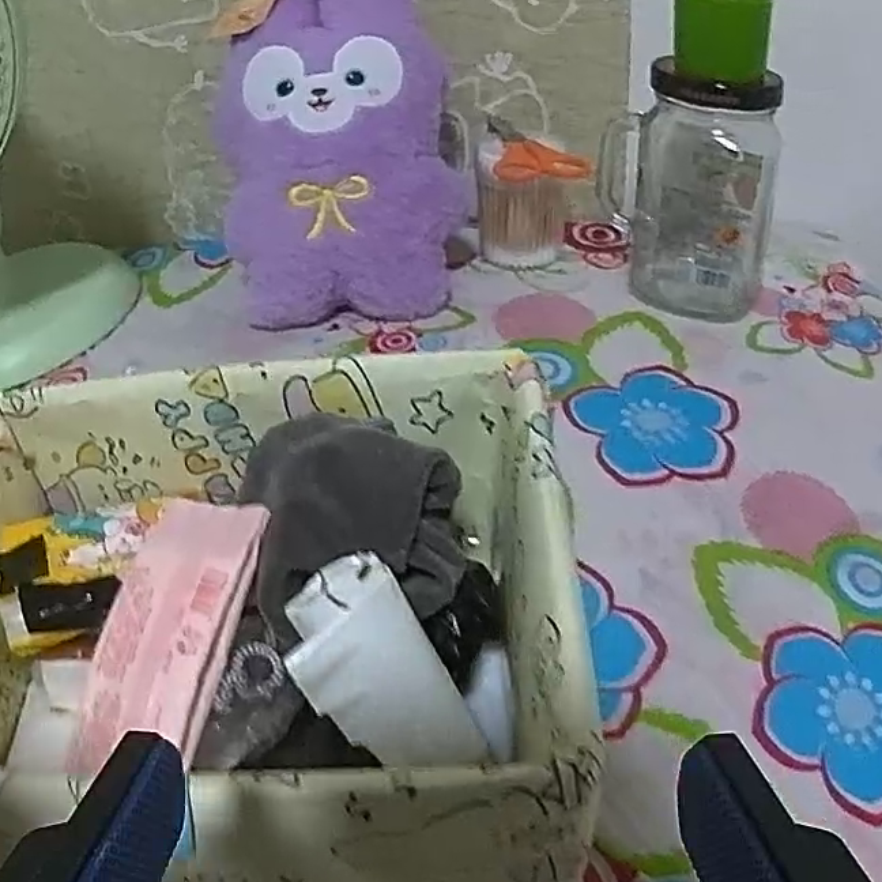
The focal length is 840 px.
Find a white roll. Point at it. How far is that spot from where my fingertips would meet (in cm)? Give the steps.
Where the fingertips would meet: at (436, 760), depth ≈ 12.9 cm
White roll: at (381, 658), depth ≈ 20.1 cm
Ahead = object depth - fingertip depth = 20.1 - 12.9 = 7.2 cm
Right of the fingertips ≈ -1.3 cm
Down from the fingertips ≈ -0.5 cm
Total distance = sqrt(ahead^2 + right^2 + down^2) = sqrt(7.2^2 + (-1.3)^2 + (-0.5)^2) = 7.3 cm
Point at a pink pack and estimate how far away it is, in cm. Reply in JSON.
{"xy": [177, 632], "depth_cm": 21.7}
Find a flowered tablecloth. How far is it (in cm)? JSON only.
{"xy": [815, 551], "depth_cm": 32.3}
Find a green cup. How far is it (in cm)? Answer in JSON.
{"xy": [722, 33], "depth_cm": 34.9}
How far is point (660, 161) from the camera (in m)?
0.406
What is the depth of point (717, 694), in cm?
27.9
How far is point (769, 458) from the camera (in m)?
0.367
